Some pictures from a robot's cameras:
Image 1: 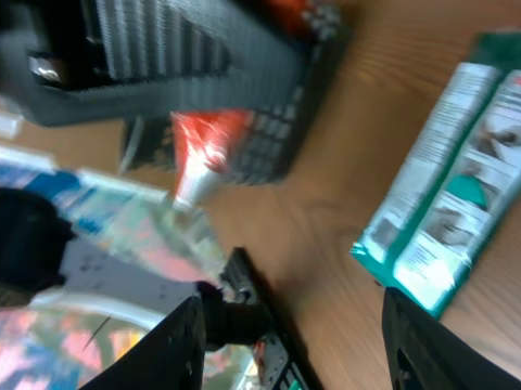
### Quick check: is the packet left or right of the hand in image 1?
right

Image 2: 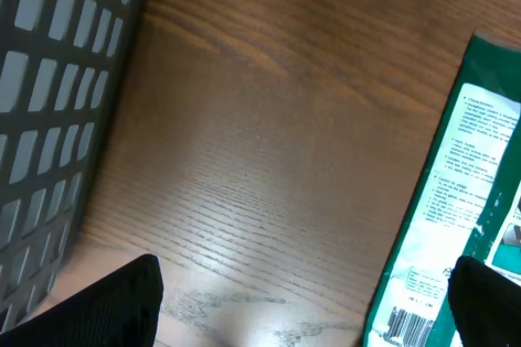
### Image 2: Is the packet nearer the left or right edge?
right

